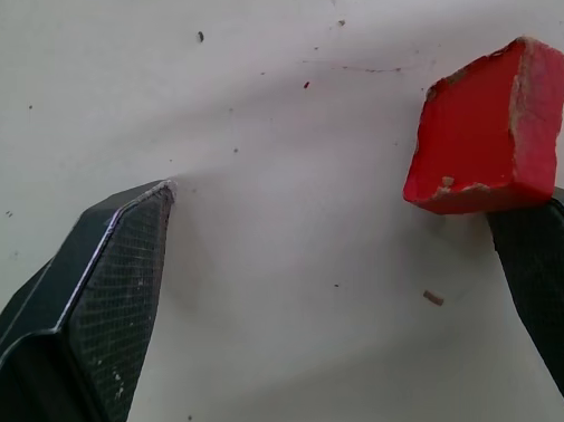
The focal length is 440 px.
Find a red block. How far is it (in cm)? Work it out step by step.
Pixel: (489, 128)
Edges: (476, 211), (495, 51)
Size in pixels = √((495 − 476)² + (211 − 51)²) = 161 px
True size ≈ 3.1 cm
Distance = focal length × true size ÷ size in pixels = 440 × 3.1 ÷ 161 = 8.5 cm
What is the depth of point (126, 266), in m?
0.073
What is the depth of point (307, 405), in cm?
9.4
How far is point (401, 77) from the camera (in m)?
0.111
